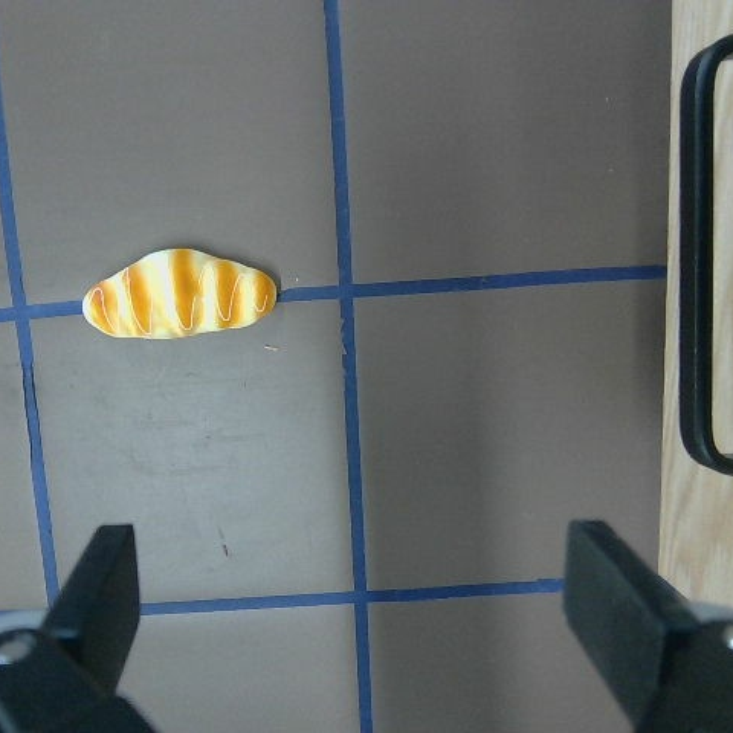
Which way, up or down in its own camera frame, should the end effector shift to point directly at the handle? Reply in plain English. It's up.
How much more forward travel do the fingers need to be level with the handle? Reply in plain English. 6.8 in ahead.
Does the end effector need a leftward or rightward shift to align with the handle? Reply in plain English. Right, that's it.
